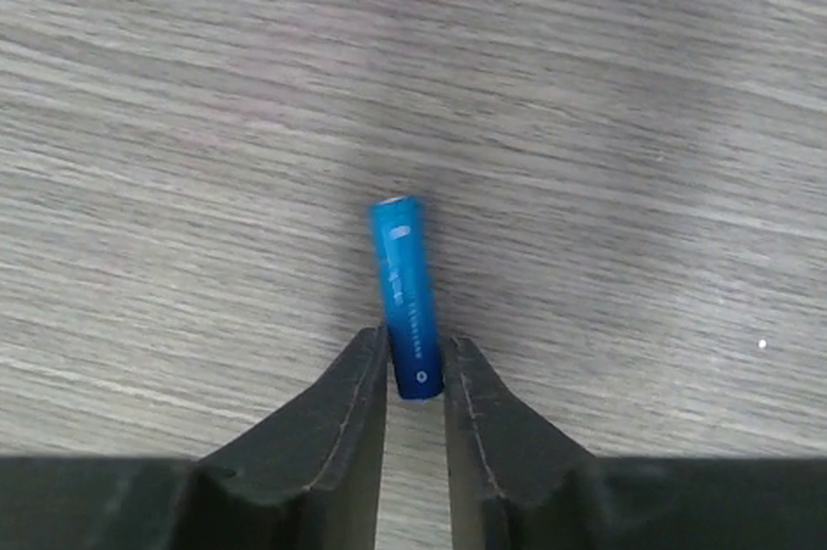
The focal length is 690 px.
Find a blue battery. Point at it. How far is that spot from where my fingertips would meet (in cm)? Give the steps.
Where the fingertips would meet: pixel (412, 350), depth ≈ 14.9 cm
Blue battery: pixel (396, 219), depth ≈ 13.8 cm
Ahead = object depth − fingertip depth = 13.8 − 14.9 = -1.1 cm
Right of the fingertips ≈ -0.3 cm
Down from the fingertips ≈ -2.8 cm
Straight-line distance = √(ahead² + right² + down²) = √((-1.1)² + (-0.3)² + (-2.8)²) = 3.0 cm
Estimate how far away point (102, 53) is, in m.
0.147
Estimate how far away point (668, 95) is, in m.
0.138
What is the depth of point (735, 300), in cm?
14.3
